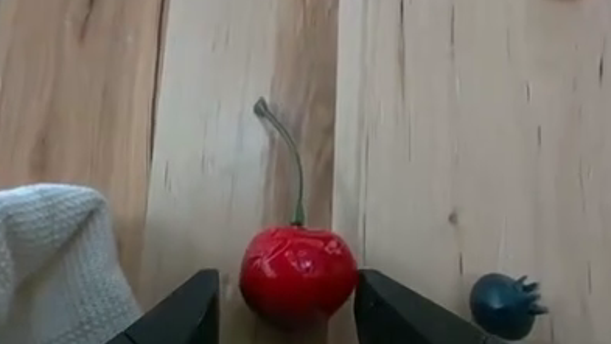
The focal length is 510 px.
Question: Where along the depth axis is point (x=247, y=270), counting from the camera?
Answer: About 10.5 centimetres.

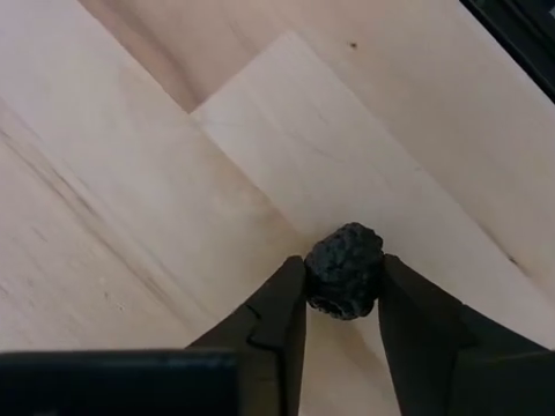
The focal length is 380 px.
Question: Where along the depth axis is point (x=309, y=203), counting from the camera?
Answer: About 11.6 centimetres.

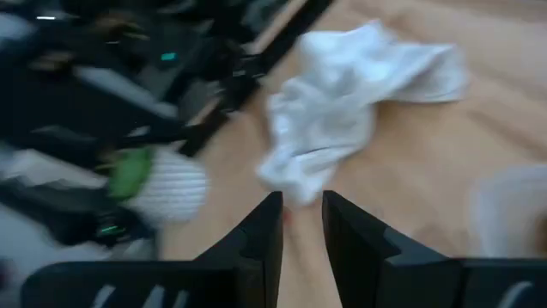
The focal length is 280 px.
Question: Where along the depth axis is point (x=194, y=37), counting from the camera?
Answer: About 57.4 centimetres.

